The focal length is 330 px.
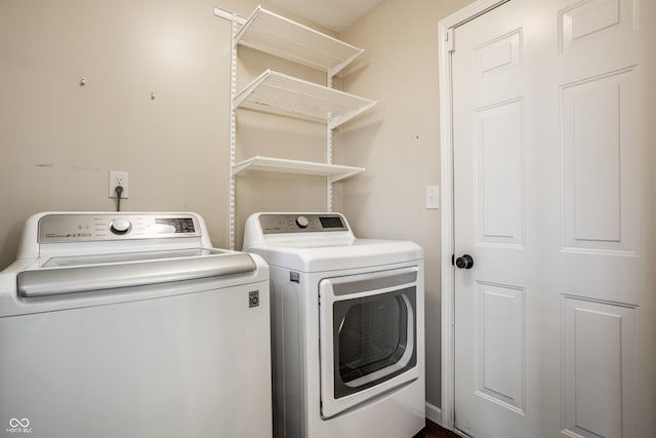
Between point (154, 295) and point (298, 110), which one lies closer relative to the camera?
point (154, 295)

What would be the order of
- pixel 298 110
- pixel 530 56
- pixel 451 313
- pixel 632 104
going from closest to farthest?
1. pixel 632 104
2. pixel 530 56
3. pixel 451 313
4. pixel 298 110

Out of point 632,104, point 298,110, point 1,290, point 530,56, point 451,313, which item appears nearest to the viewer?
point 1,290

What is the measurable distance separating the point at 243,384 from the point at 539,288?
1.21 metres

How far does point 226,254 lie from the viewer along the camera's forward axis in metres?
1.14

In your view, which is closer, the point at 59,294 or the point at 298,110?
the point at 59,294

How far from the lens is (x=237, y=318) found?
3.56ft

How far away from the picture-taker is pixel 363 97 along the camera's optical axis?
2084 millimetres

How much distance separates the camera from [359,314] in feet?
4.61

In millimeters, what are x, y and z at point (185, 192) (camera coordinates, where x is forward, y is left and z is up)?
(1732, 750, 140)

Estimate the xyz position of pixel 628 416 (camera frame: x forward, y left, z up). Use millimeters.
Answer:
(1137, -1035, -681)

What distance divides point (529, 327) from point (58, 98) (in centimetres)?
224

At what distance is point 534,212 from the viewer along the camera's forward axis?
1.37 meters

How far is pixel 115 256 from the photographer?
1.24 m

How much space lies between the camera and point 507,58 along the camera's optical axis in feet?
4.78

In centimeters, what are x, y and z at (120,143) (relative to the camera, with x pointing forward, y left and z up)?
(157, 98, 36)

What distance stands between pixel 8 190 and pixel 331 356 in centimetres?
146

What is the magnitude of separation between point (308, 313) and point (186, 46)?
1.52 metres

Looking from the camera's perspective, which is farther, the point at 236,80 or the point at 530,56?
the point at 236,80

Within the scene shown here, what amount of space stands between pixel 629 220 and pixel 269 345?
1324 millimetres

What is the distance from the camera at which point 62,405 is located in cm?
81

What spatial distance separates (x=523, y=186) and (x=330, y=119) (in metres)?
1.34

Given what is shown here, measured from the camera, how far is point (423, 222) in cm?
181
